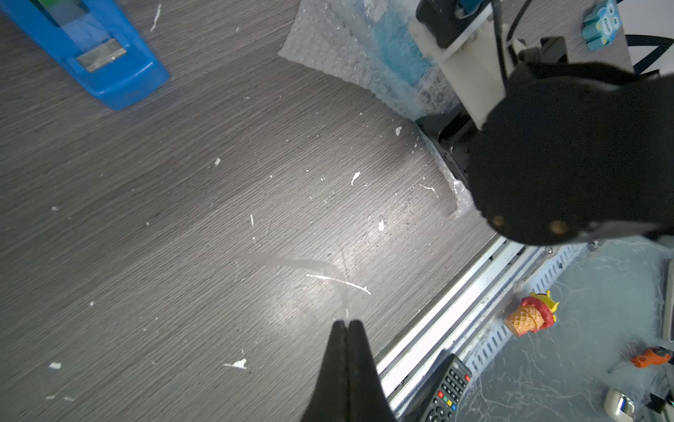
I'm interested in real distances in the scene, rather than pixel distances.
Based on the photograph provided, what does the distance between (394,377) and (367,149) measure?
25.2 cm

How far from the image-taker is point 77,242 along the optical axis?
0.590ft

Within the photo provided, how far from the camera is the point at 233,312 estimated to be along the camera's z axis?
218 mm

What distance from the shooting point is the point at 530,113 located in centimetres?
8.4

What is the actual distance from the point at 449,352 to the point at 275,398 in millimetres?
219

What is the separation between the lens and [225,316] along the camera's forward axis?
8.51 inches

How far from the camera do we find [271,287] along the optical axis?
230 mm

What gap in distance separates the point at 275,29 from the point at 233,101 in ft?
0.257

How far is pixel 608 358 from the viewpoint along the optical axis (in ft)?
1.422

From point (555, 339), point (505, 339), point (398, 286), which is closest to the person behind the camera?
point (398, 286)

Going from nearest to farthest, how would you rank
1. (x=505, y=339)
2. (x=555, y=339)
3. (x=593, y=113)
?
(x=593, y=113), (x=505, y=339), (x=555, y=339)

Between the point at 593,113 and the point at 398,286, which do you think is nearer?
the point at 593,113

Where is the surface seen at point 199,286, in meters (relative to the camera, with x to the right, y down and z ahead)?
(-0.125, 0.068, 0.208)

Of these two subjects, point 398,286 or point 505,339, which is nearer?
point 398,286

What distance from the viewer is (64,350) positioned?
0.586 feet

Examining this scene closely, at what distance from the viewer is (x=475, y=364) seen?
0.324 meters

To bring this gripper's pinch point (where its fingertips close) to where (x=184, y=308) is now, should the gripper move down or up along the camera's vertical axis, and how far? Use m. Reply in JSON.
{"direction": "down", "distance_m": 0.034}

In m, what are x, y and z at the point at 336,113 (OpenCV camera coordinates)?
(-0.005, -0.090, 0.248)

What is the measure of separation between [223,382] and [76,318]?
12.4cm

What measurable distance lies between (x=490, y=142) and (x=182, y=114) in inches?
9.02

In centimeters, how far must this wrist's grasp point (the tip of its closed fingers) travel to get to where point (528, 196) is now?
8.7

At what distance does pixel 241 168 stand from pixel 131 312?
0.463 ft

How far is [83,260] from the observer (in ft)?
0.595

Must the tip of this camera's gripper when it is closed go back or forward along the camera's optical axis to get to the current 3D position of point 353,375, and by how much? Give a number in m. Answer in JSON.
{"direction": "back", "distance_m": 0.028}

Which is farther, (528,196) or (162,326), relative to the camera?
(162,326)

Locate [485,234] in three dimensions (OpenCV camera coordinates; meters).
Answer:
(0.198, 0.038, 0.325)

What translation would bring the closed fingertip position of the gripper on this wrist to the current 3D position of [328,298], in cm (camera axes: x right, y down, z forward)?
(-1.3, 4.2, 15.5)
